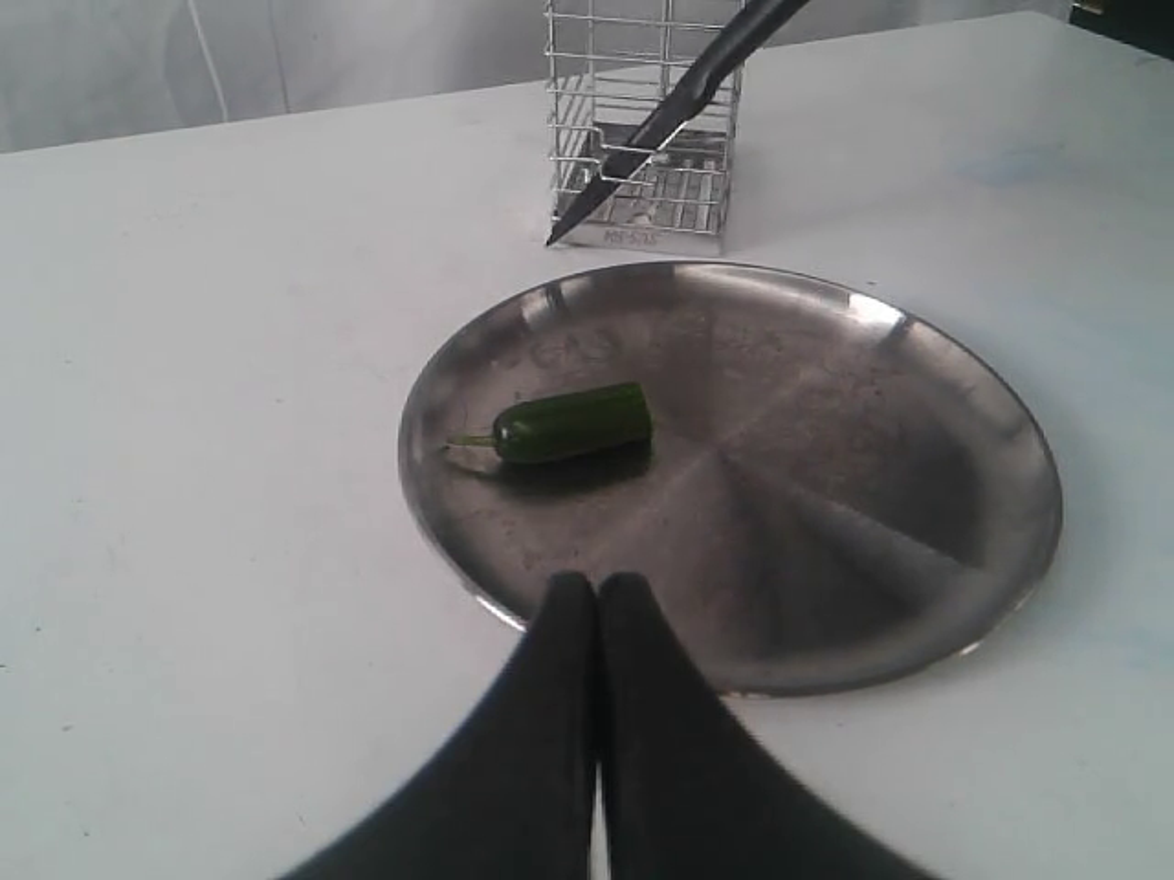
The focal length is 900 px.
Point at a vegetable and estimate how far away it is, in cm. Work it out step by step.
Pixel: (573, 422)
Edges: (541, 398), (554, 463)
Size in the image = sqrt((554 - 541)**2 + (463 - 398)**2) = 66 px
Physical size ~ 2.7 cm
Distance from the camera = focal length * physical size / size in the image = 900 * 2.7 / 66 = 36.8 cm
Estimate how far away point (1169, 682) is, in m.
0.288
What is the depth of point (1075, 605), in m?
0.313
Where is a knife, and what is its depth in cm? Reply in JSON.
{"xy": [670, 114], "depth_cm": 47.2}
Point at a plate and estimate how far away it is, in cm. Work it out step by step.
Pixel: (826, 477)
Edges: (423, 372), (1045, 572)
Size in the image = sqrt((1045 - 423)**2 + (572 - 372)**2) = 653 px
Physical size ~ 25.1 cm
Distance from the camera = focal length * physical size / size in the image = 900 * 25.1 / 653 = 34.6 cm
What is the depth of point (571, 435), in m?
0.355
